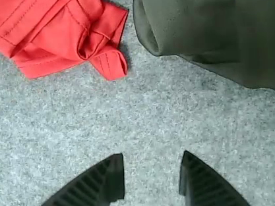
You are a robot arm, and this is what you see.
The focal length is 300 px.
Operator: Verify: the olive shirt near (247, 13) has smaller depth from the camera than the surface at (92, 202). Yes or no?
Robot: no
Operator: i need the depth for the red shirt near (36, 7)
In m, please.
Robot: 0.210 metres
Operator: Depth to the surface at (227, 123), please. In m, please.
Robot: 0.218 metres
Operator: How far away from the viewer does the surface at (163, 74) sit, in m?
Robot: 0.223 metres
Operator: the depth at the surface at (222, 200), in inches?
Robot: 3.9 inches
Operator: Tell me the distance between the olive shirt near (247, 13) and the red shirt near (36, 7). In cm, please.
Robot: 13.9 centimetres
